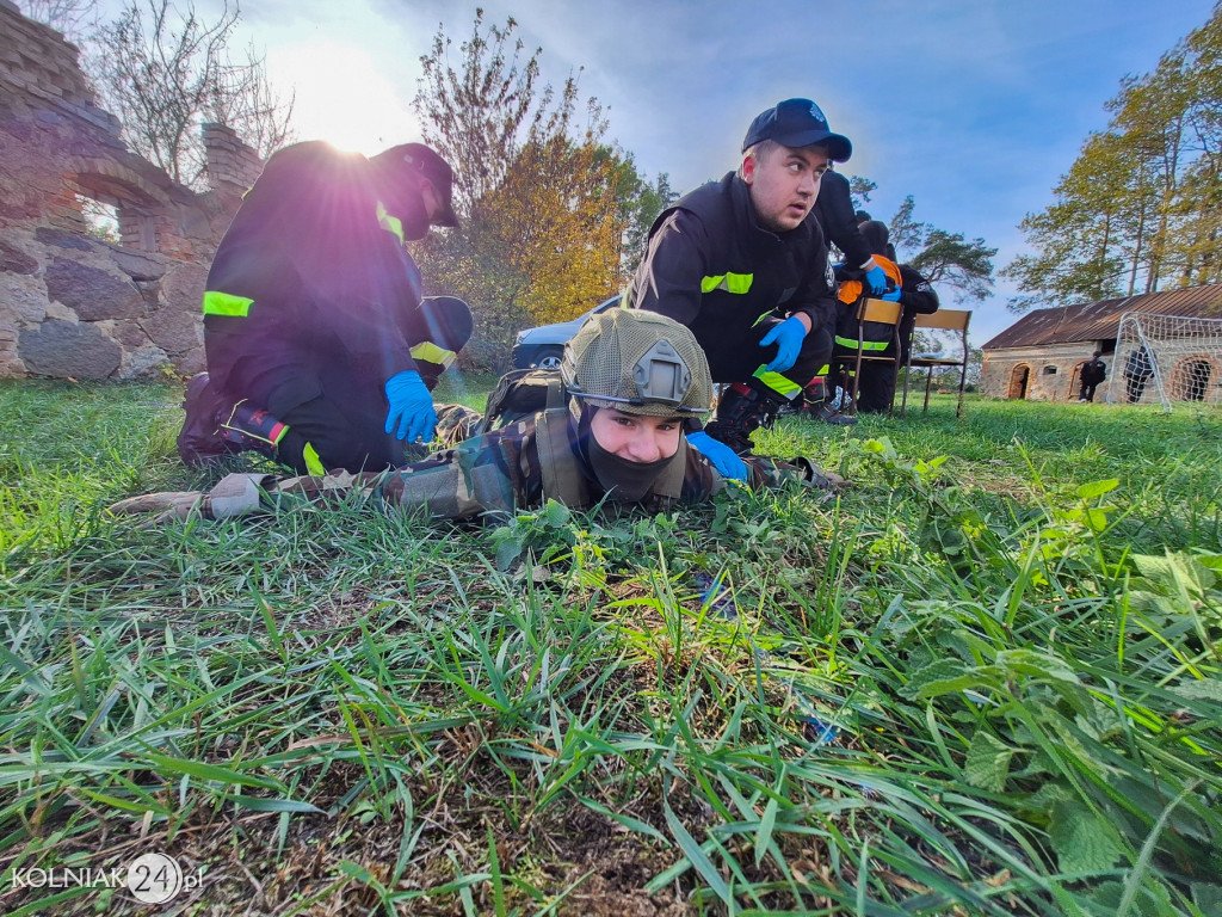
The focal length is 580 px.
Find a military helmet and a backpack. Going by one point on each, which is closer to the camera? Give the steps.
Military helmet: at (637, 364), depth ≈ 89.4 cm
Backpack: at (523, 397), depth ≈ 124.5 cm
Compare the depths: 89.4 < 124.5
Answer: military helmet
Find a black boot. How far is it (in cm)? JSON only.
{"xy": [202, 424], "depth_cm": 136.7}
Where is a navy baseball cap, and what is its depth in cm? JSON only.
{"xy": [797, 129], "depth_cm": 138.1}
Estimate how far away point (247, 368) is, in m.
1.393
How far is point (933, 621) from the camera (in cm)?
59.3
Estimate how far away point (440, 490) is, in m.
0.962
